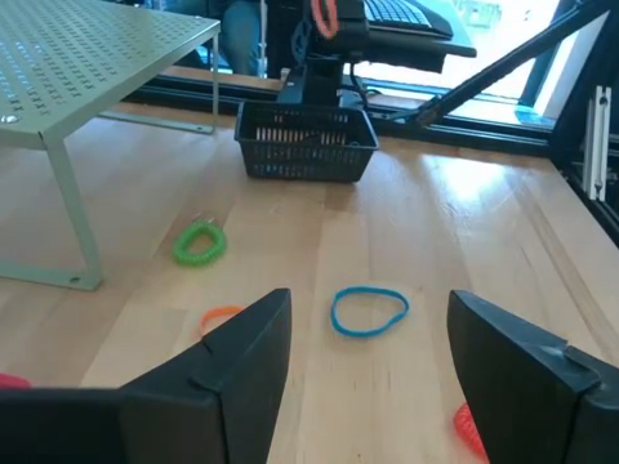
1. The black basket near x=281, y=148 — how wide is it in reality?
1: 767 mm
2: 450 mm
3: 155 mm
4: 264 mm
3
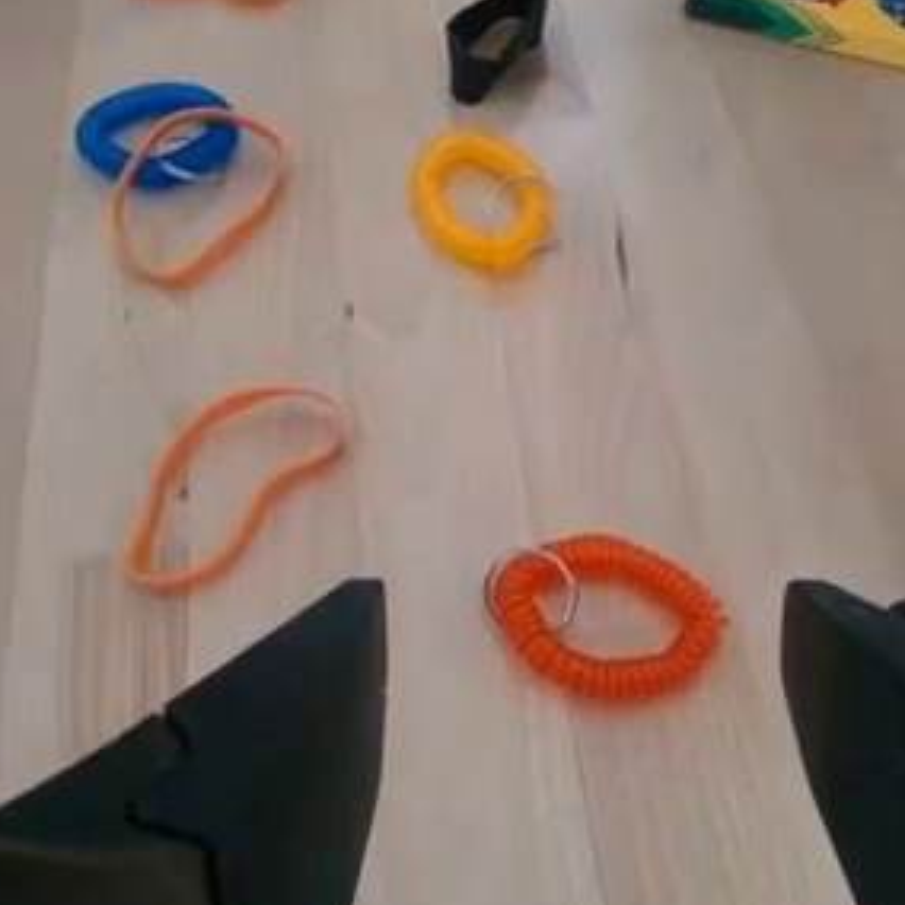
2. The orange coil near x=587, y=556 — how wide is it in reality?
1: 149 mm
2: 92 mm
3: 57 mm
3
